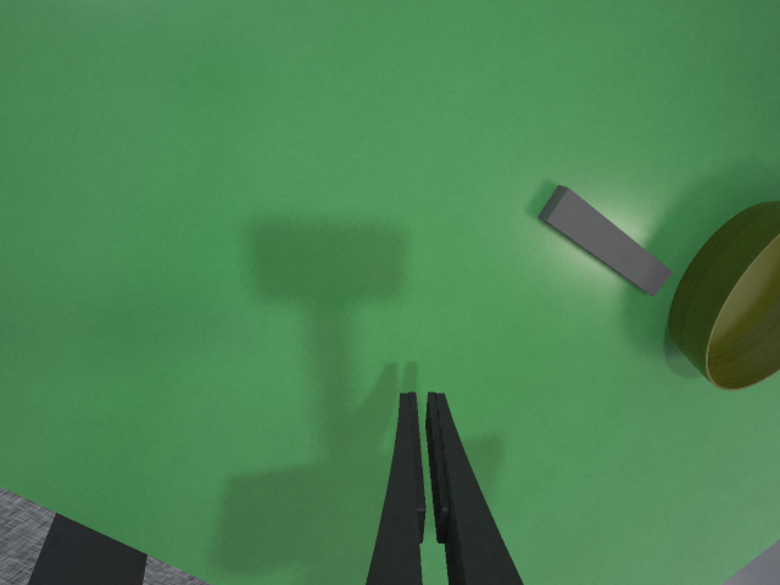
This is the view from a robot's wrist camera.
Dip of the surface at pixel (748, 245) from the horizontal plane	75 degrees
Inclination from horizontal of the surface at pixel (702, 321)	75 degrees
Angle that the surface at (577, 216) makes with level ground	0 degrees
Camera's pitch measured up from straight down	33 degrees
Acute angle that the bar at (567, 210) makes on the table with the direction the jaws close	32 degrees
